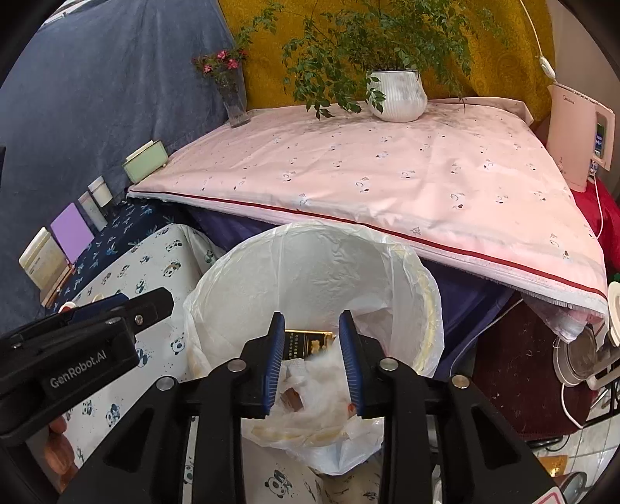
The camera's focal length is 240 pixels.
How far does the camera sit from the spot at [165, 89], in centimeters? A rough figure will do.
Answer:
The spot at [165, 89] lies at roughly 74 cm from the camera.
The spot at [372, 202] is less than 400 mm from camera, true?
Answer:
yes
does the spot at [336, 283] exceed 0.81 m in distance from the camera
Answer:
no
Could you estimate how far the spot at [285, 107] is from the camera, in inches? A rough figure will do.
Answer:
From where the picture was taken, the spot at [285, 107] is about 38 in away.
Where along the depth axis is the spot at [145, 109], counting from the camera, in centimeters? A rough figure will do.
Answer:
Measured from the camera, the spot at [145, 109] is 72 cm away.
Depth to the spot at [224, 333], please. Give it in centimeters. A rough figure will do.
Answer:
The z-distance from the camera to the spot at [224, 333] is 27 cm.
